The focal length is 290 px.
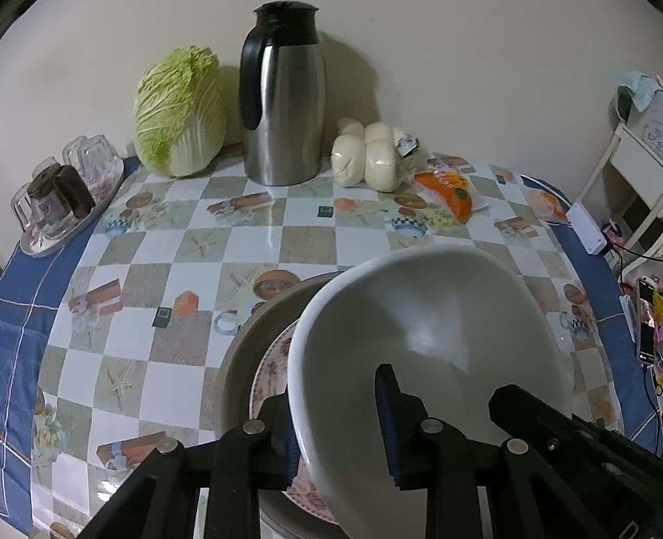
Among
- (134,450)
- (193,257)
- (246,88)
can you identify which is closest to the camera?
(134,450)

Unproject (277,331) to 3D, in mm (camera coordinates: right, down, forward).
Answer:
(-42, 48, 217)

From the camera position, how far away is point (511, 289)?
0.104 meters

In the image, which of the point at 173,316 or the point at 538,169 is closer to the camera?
the point at 173,316

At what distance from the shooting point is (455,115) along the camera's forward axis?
460 millimetres

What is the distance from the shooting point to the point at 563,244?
41.2 cm

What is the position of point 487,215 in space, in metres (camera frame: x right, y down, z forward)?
(0.260, -0.096, 0.425)

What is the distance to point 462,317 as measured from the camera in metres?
0.124

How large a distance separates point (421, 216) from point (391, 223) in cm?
5.5

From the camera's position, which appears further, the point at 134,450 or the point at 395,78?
the point at 395,78

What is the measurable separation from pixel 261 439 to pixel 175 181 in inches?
18.38

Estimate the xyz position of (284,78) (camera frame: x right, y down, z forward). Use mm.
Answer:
(-61, -244, 303)

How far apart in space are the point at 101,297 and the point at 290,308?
25.9 cm

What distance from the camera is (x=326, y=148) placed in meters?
0.470

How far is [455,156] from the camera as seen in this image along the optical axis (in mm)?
523

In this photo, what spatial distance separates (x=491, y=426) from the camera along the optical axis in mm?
111

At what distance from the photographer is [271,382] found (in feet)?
0.650

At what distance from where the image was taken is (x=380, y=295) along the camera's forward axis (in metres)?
0.110

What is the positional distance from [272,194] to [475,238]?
303 mm

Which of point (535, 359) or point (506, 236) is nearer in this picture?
point (535, 359)

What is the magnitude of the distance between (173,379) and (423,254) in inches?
9.90

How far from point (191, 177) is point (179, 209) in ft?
0.285

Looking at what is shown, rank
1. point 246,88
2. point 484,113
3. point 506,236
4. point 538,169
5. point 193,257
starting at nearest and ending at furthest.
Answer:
point 246,88
point 193,257
point 506,236
point 484,113
point 538,169
